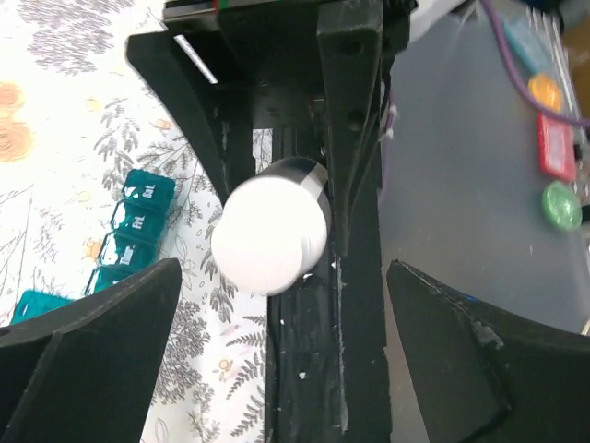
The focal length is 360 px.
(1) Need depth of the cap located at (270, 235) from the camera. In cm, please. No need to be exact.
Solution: 14 centimeters
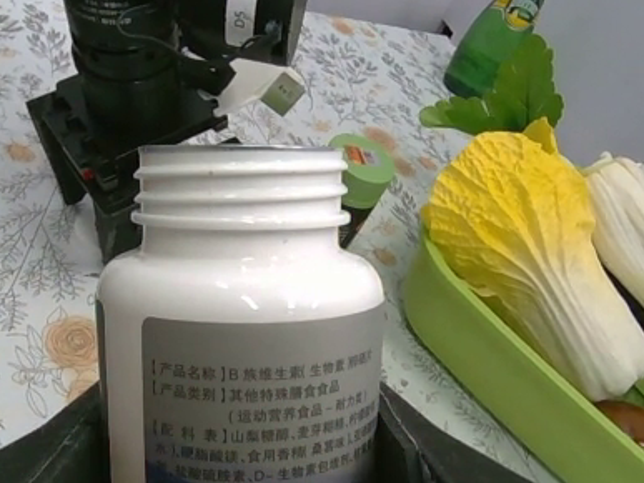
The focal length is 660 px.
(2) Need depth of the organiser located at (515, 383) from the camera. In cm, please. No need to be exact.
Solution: 45 centimeters
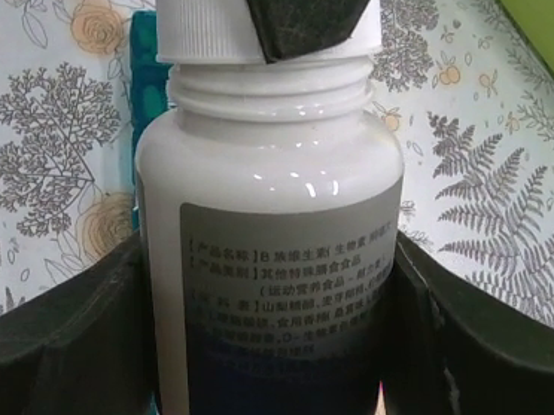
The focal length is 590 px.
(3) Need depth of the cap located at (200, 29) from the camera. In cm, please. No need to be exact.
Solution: 9 centimeters
